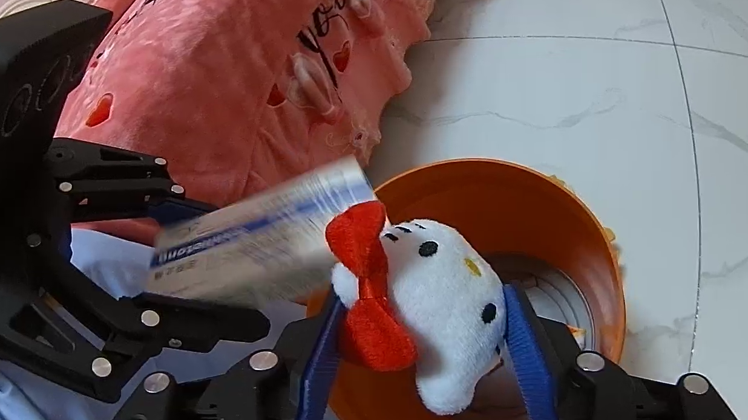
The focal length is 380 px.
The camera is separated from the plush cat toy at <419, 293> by 10.6 centimeters.
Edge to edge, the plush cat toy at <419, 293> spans 5.8 centimeters.
